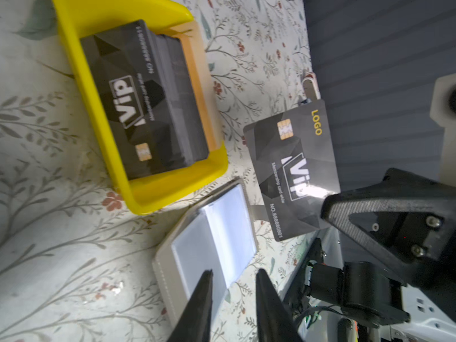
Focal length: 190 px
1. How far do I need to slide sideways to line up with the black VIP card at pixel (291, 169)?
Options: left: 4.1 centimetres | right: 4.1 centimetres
right: 4.1 centimetres
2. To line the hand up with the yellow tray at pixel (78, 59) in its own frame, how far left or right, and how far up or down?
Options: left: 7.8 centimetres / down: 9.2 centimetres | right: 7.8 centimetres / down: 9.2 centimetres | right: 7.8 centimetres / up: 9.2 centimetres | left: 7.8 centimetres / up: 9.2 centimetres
left: 7.8 centimetres / up: 9.2 centimetres
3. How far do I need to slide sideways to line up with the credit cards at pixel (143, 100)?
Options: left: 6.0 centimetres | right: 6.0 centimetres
left: 6.0 centimetres
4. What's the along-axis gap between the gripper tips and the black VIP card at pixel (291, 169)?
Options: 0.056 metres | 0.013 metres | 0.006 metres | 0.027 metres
0.056 metres
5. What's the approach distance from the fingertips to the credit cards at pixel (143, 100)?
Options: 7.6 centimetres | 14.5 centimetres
7.6 centimetres
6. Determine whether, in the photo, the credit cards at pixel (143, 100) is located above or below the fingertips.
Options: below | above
above
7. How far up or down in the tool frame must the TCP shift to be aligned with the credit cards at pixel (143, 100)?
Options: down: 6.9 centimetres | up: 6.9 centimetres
up: 6.9 centimetres
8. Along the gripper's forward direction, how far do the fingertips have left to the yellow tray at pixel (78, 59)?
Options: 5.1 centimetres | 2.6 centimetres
5.1 centimetres
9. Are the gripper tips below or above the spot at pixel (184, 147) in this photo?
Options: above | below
below
